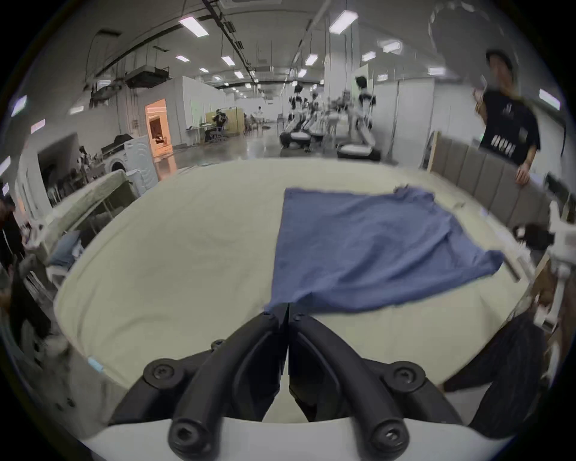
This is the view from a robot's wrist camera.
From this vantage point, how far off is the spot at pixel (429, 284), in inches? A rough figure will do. It's about 10 inches away.
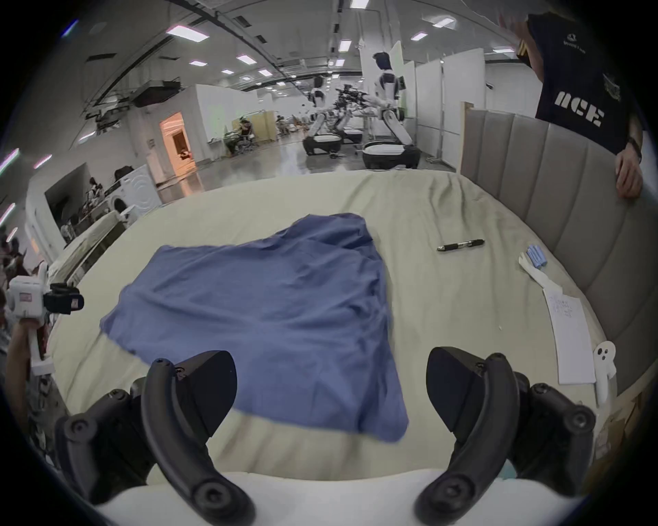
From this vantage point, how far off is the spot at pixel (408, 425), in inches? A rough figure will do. It's about 6 inches away.
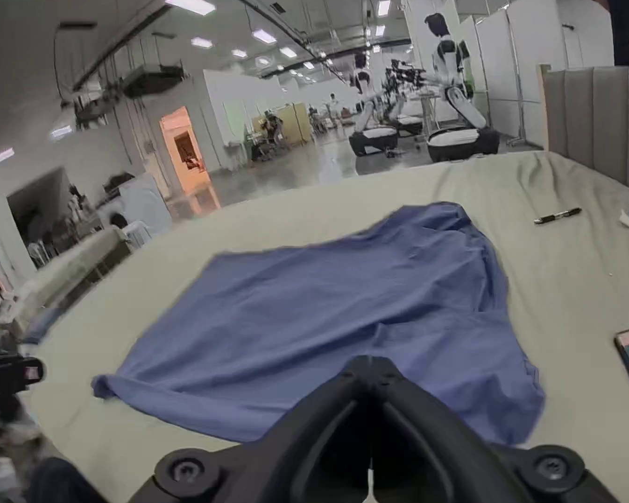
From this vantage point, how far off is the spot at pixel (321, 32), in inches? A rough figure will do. It's about 246 inches away.
